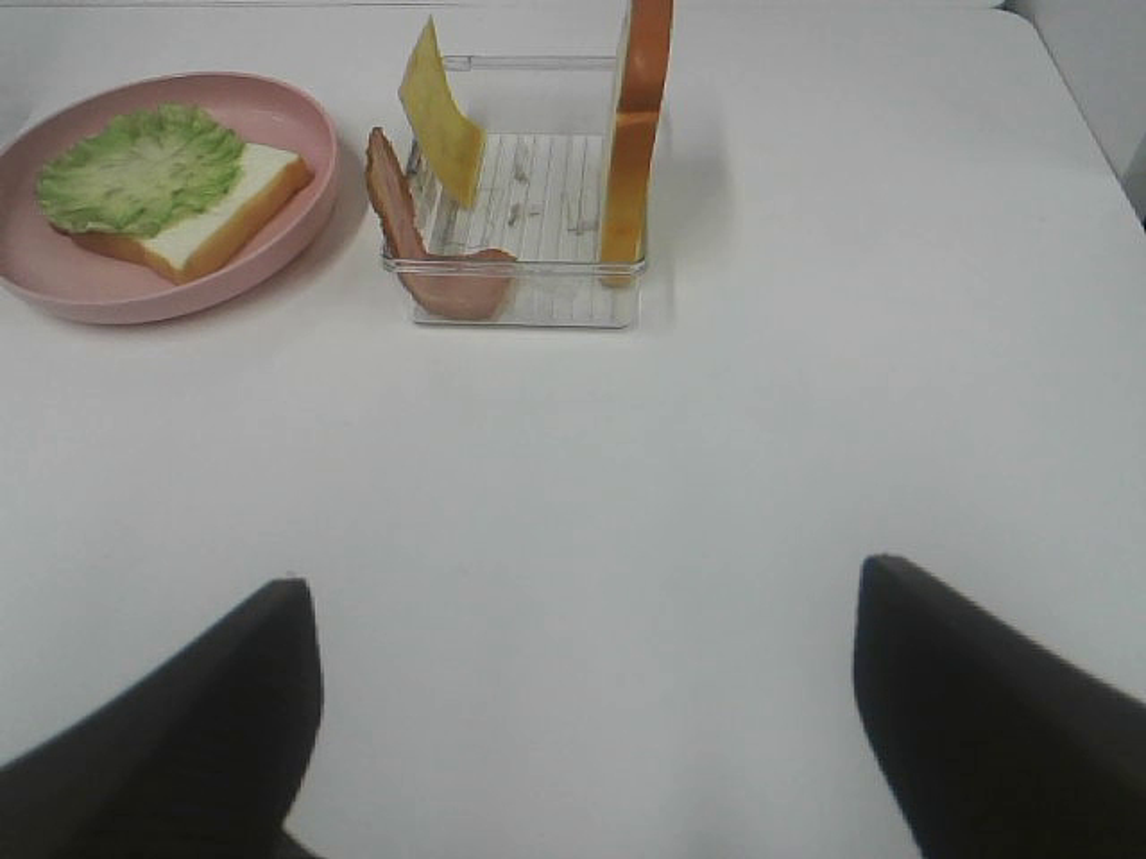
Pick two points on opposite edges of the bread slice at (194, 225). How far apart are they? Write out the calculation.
True span ≈ 11.2 cm
Edges: (127, 261), (306, 167)
Span in the image = √((306 - 127)² + (261 - 167)²) = 202 px
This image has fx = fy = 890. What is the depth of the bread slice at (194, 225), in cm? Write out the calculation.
Distance = focal length × true span / span in the image = 890 × 11.2 / 202 = 49.3 cm
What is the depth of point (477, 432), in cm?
42.8
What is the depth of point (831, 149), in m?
0.559
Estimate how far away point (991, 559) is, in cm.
37.9
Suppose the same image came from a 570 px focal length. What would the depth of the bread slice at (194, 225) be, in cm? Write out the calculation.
Distance = focal length × true span / span in the image = 570 × 11.2 / 202 = 31.6 cm
